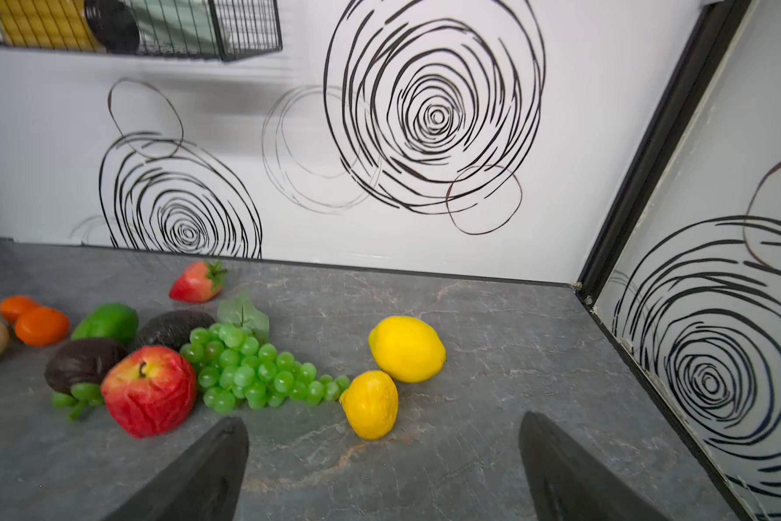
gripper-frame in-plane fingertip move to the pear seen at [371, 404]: 1 cm left; 14 cm down.
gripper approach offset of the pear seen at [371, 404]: 12 cm.
